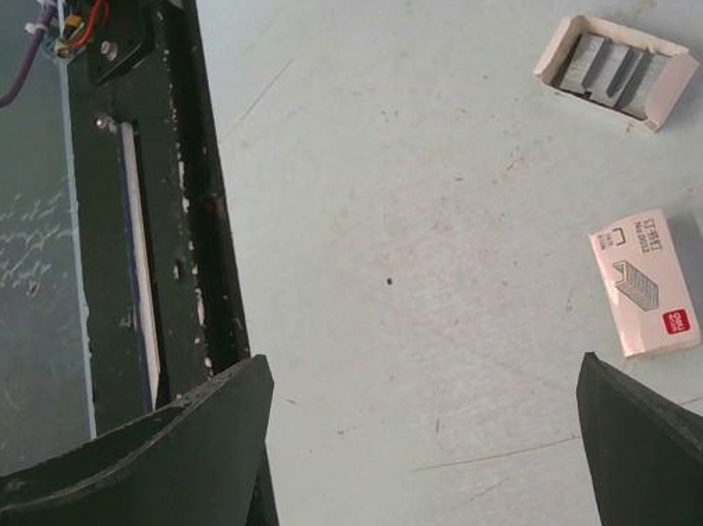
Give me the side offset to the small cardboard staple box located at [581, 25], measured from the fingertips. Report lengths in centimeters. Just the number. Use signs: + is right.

7.1

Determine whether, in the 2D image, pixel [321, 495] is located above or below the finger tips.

below

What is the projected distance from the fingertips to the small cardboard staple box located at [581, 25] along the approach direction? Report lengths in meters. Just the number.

0.187

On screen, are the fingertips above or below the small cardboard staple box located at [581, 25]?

below

